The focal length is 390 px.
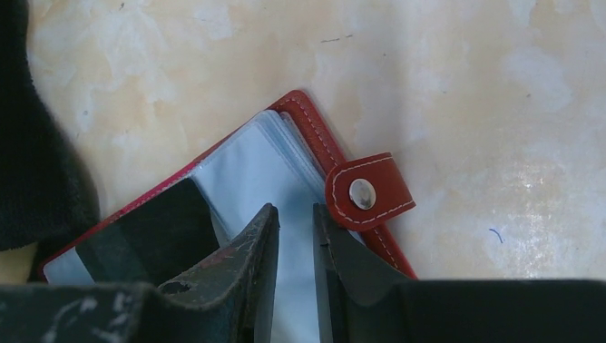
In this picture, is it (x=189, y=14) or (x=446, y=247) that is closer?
(x=446, y=247)

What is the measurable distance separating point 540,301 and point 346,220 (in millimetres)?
96

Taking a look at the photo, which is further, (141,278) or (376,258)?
(141,278)

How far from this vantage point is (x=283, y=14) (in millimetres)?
158

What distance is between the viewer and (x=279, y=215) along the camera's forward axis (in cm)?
15.8

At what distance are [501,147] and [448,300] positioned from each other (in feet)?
0.400

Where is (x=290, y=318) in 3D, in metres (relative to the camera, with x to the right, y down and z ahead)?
(-0.005, 0.059, 0.161)

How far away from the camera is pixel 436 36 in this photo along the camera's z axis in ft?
0.463

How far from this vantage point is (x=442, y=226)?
5.80 inches

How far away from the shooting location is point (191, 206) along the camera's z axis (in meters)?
0.168

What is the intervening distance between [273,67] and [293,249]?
0.243ft

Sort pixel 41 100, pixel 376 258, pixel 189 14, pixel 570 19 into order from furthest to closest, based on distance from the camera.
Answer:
pixel 41 100, pixel 189 14, pixel 570 19, pixel 376 258

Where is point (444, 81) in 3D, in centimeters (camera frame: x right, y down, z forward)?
(5.2, -3.3, 14.2)

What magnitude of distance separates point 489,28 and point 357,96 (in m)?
0.052

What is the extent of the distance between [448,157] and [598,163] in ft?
0.158

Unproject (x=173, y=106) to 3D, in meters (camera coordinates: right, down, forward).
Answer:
(-0.058, -0.029, 0.177)

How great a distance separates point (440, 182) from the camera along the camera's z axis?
0.146 m

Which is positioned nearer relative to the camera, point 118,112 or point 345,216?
point 345,216

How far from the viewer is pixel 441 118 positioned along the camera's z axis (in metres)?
0.144

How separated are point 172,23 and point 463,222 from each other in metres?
0.148

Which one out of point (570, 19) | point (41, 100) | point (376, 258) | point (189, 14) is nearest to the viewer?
point (376, 258)

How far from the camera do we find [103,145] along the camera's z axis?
19.0 cm

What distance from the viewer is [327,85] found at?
155 mm
